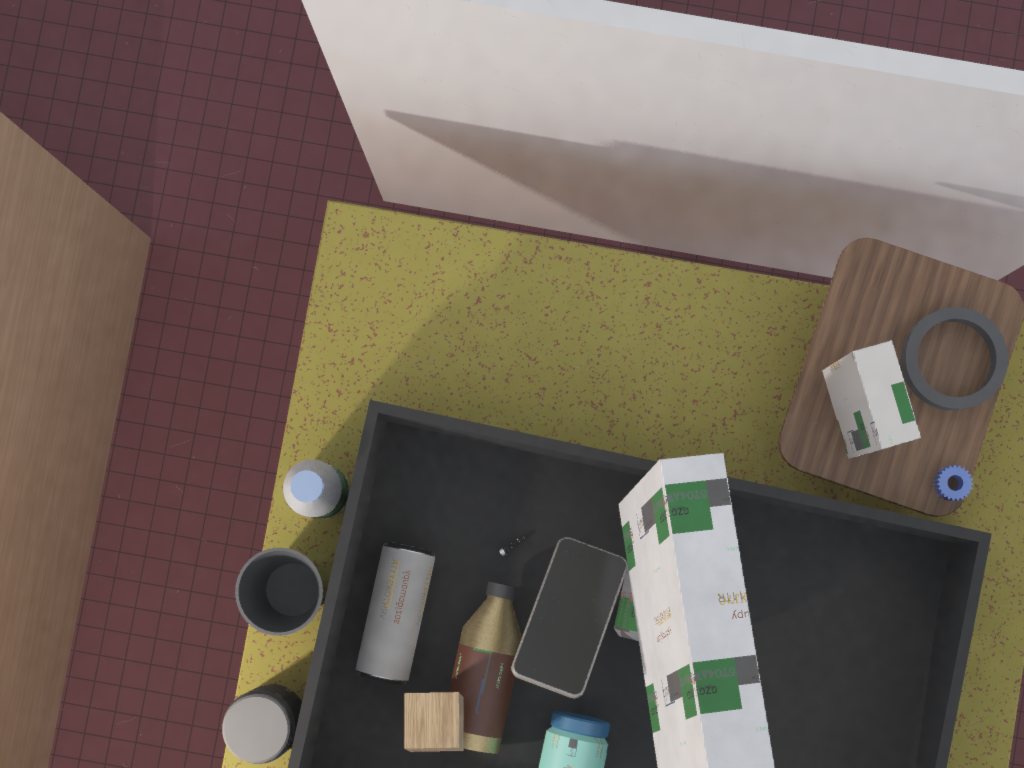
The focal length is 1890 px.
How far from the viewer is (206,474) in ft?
8.26

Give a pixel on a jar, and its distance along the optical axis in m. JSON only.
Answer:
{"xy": [262, 723], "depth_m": 1.768}

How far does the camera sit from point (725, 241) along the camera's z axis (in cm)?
240.4

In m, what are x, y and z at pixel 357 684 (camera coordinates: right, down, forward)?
(-0.154, 0.300, 1.882)

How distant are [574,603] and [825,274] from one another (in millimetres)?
888

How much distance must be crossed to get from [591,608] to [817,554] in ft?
0.84

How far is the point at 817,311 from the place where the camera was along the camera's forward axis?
6.282 feet

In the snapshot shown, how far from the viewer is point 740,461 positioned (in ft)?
6.24

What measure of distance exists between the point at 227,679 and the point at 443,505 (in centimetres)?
72.0

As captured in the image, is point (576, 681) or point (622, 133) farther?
point (622, 133)

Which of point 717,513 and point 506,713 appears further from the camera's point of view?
point 506,713

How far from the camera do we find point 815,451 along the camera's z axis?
183.0cm

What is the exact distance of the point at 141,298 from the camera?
253.9 cm

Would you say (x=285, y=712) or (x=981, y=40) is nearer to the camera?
(x=285, y=712)

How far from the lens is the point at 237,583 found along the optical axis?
1.79m

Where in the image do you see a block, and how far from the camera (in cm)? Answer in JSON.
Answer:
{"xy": [433, 722], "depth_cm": 176.9}

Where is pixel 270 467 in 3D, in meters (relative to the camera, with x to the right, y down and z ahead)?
(-0.322, 0.111, 2.516)

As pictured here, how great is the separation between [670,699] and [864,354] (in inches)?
13.84

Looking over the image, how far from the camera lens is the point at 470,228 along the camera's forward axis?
1926 millimetres
